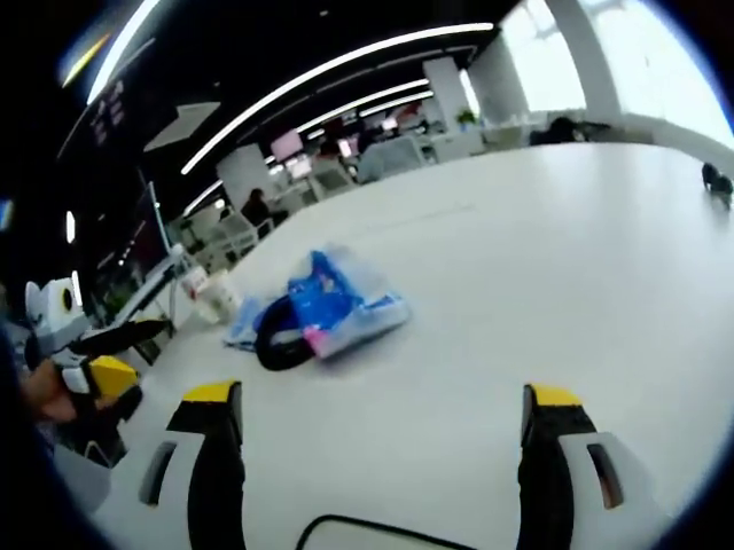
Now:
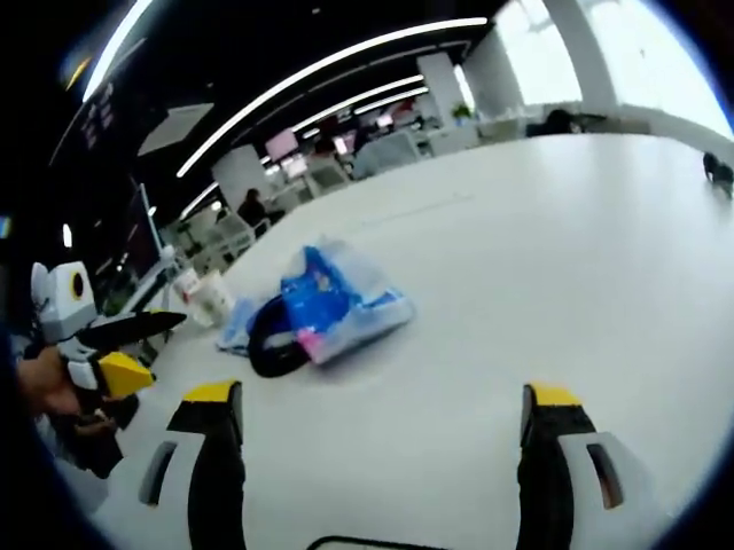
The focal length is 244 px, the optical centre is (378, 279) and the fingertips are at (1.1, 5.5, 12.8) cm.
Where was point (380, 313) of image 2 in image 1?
[380, 314]
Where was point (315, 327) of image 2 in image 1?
[321, 325]
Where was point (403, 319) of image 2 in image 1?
[400, 320]
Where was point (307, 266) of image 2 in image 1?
[314, 269]
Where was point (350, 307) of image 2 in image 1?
[352, 308]
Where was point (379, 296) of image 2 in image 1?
[379, 298]
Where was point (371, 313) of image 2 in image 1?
[371, 314]
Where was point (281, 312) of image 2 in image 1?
[288, 311]
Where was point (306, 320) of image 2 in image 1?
[312, 318]
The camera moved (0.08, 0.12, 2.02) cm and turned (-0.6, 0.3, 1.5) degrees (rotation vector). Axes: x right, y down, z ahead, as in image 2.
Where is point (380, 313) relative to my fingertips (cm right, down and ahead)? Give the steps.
In image 1: (380, 314)
Lens distortion: small
With the camera's turn undone = (380, 314) rotated by (0.6, -0.3, -1.5) degrees = (380, 311)
Parallax in y = 311 − 313 = -2 px, too small to triangulate
Estimated depth ≈ 19.4 cm
Right of the camera = (x − centre x) × depth ÷ focal length = (380 − 378) × 19.4 ÷ 244 = 0.2 cm
Down from the camera = (y − centre y) × depth ÷ focal length = (313 − 279) × 19.4 ÷ 244 = 2.7 cm
Offset = (right, down, depth) − fingertips = (0.2, 2.7, 19.4) − (1.1, 5.5, 12.8) = (-0.9, -2.8, 6.6) cm
Would the fingertips close on that exact spot? no
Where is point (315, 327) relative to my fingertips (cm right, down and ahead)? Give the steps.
In image 1: (321, 325)
Lens distortion: small
With the camera's turn undone = (321, 325) rotated by (0.6, -0.3, -1.5) degrees = (321, 324)
Parallax in x = 321 − 315 = 6 px, too small to triangulate
Estimated depth ≈ 20.8 cm
Right of the camera ≈ -5.5 cm
Down from the camera ≈ 4.2 cm
Offset = (right, down, depth) − fingertips = (-5.5, 4.2, 20.8) − (1.1, 5.5, 12.8) = (-6.6, -1.3, 8.0) cm
Would the fingertips close on that exact spot? no
